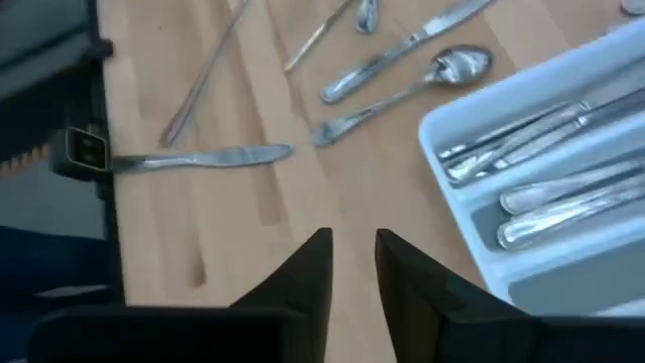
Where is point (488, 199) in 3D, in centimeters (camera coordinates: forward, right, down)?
(25.4, 12.9, 1.3)

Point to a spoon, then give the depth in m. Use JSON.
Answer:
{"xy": [442, 70], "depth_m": 0.296}

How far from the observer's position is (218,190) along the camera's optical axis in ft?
1.079

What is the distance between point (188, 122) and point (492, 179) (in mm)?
309

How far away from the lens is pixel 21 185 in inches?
63.82

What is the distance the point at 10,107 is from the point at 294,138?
2325 mm

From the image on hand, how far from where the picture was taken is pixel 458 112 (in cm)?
24.9

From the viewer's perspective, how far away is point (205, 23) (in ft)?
1.304

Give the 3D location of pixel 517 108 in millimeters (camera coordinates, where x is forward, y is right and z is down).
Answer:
(262, 157, -60)

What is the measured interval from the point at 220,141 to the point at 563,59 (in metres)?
0.309

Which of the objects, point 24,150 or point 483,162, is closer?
point 483,162

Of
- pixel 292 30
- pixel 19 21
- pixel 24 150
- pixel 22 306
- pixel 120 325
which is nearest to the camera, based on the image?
pixel 120 325

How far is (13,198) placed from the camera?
1612 millimetres

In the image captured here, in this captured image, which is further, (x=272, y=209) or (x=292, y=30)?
(x=292, y=30)

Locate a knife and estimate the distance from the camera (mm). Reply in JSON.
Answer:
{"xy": [202, 159], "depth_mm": 343}

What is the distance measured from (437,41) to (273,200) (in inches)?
8.58

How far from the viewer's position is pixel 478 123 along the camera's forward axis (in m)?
0.265

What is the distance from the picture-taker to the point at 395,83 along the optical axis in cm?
31.0

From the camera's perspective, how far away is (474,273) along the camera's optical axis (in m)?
0.249
